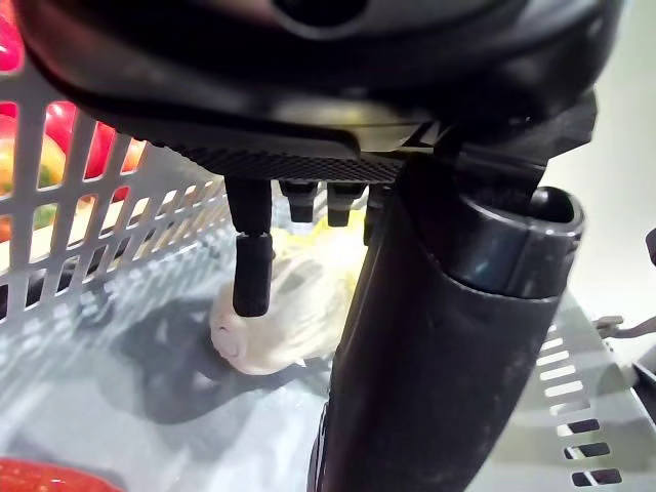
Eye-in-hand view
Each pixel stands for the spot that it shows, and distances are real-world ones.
1. Straight-line distance, point (85, 440) to point (155, 432)? Roughly is fine.
~3cm
2. Compute the depth of point (18, 328) in camera coordinates. Roughly is fine.
~15cm
3. Tell me the distance from the viewpoint to point (173, 337). Roughly is fine.
~20cm
4. I'd like the distance from the camera to point (532, 265). Roughly is fine.
~5cm
